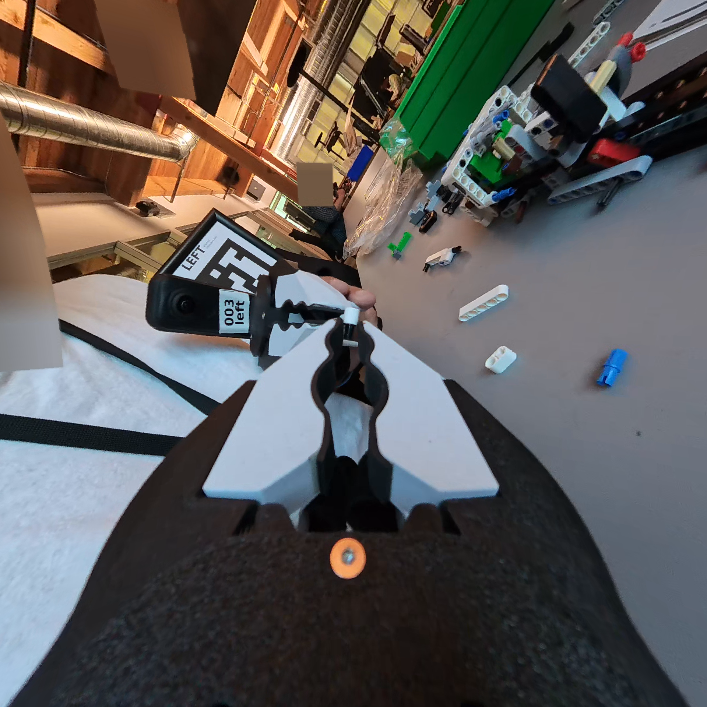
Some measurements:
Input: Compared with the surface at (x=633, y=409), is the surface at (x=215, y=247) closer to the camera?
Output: no
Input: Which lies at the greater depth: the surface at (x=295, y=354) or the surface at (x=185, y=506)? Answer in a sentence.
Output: That's the surface at (x=295, y=354).
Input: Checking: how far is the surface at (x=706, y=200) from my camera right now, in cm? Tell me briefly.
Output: Roughly 12.0 cm from the viewpoint.
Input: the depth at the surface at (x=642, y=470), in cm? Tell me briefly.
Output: Roughly 9.8 cm from the viewpoint.
